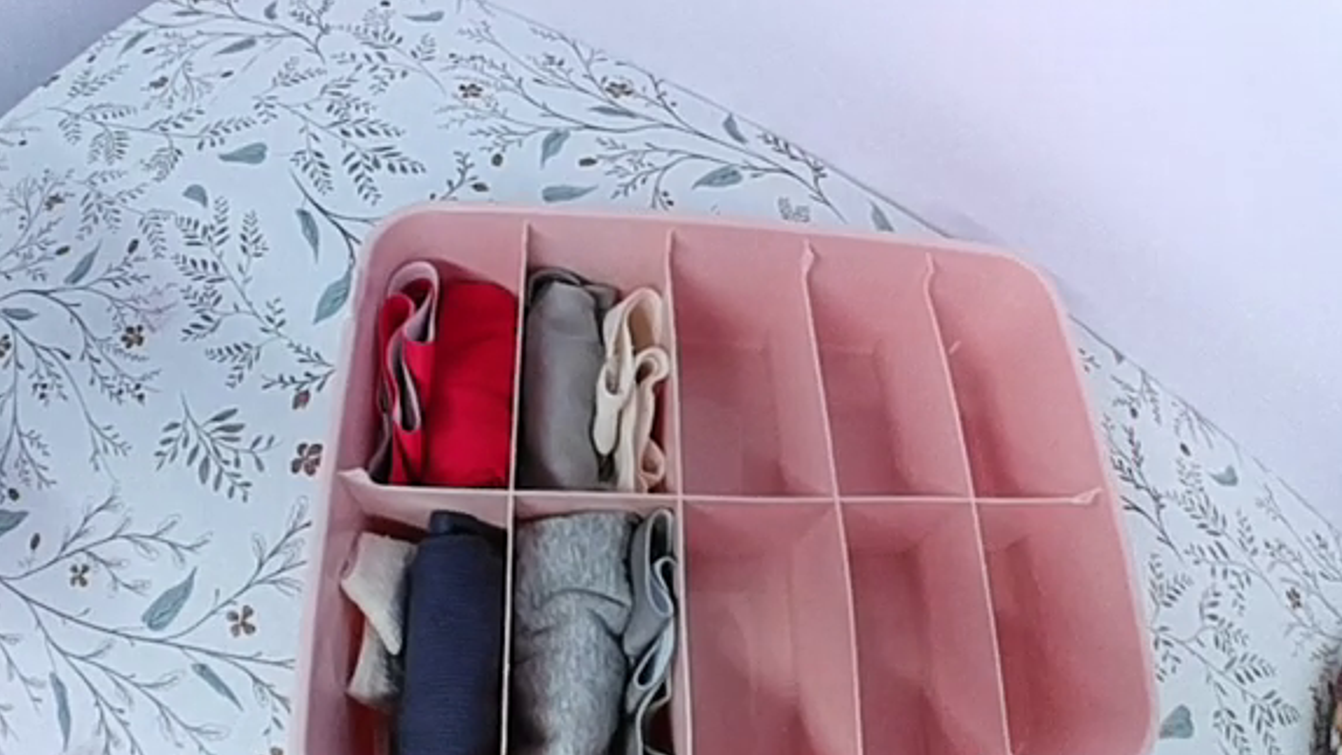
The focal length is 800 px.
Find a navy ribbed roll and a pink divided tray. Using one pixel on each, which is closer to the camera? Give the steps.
Navy ribbed roll: at (445, 735), depth ≈ 24.2 cm
Pink divided tray: at (912, 606), depth ≈ 33.1 cm
Depths: 24.2 < 33.1
Closer: navy ribbed roll
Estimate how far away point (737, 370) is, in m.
0.38
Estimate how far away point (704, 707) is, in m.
0.31
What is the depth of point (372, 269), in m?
0.29
